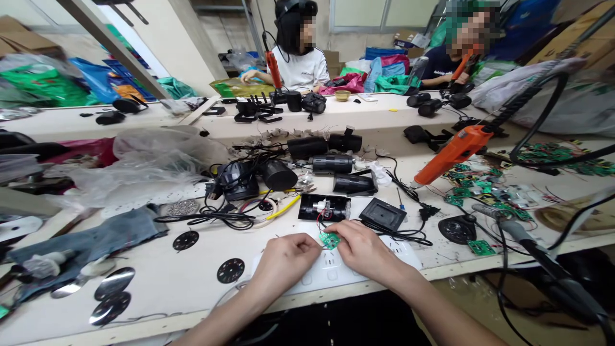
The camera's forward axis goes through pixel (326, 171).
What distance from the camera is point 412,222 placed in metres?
0.34

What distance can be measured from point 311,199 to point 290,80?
1.33m

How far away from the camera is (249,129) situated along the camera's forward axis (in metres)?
0.67

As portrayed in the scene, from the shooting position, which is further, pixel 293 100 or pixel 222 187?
pixel 293 100

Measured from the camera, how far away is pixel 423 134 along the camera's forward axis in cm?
60.2

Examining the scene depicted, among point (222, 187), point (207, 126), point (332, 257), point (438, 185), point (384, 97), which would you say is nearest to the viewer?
point (332, 257)

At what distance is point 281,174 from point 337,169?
152 mm

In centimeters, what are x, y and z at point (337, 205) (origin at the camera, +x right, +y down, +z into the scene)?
(2.6, 11.1, 37.4)

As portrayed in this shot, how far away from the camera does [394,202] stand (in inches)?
15.24

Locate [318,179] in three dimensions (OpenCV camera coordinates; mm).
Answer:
(-25, 31, 437)

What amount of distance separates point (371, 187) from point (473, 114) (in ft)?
2.98

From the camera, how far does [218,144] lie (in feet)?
1.58

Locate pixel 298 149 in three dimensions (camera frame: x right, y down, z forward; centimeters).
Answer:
(-8.3, -8.5, 44.2)

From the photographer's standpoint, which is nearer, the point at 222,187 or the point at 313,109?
the point at 222,187

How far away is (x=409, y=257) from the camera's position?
274 mm

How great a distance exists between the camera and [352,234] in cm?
24.1

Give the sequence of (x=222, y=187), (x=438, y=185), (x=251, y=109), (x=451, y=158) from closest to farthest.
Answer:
(x=451, y=158) < (x=222, y=187) < (x=438, y=185) < (x=251, y=109)

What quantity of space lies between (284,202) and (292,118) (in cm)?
57.9

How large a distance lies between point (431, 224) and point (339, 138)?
39.2cm

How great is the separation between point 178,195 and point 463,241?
26.70 inches

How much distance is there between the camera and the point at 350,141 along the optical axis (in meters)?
0.47

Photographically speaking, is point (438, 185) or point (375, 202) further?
point (438, 185)

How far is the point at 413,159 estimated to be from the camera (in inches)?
20.37
